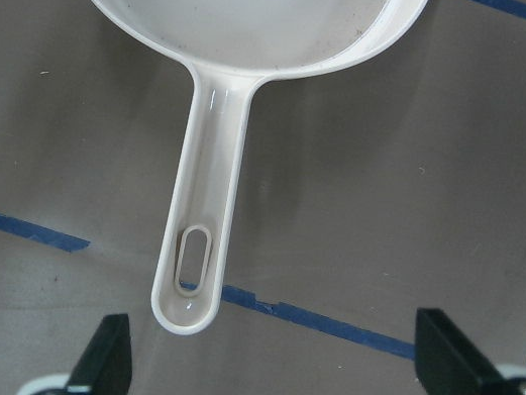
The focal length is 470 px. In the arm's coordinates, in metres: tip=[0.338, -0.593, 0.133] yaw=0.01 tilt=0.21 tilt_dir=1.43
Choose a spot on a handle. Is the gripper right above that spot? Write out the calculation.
Handle: at (184, 303)
Where the gripper would land: (246, 262)
Gap right in the picture ≈ -0.034 m
Gap up in the picture ≈ -0.007 m
Picture right, in the arm's axes = (cos(yaw), sin(yaw)) = (cos(0.01), sin(0.01)) = (1.000, 0.010)
Picture up, in the arm's axes = (-sin(yaw), cos(yaw)) = (-0.010, 1.000)
Move = gap right × picture right + gap up × picture up = -0.034 × (1.000, 0.010) + (-0.007) × (-0.010, 1.000) = (-0.034, -0.007) m
New position = tip + move = (0.338, -0.593) + (-0.034, -0.007) = (0.304, -0.600) m
Length of the move = √((-0.034)² + (-0.007)²) = 0.035 m
Lined up (within 0.02 m)? 0.035 ≥ 0.02, so no
